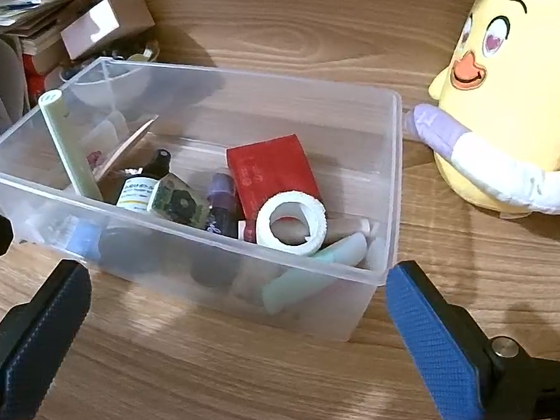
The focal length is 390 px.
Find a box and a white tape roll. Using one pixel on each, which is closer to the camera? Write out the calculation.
Box: pixel (115, 20), depth ≈ 33.9 cm
White tape roll: pixel (286, 205), depth ≈ 21.7 cm
Compare the depths: 21.7 < 33.9
Answer: white tape roll
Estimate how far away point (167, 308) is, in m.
0.222
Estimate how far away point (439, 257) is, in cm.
23.4
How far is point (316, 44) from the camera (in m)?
0.366
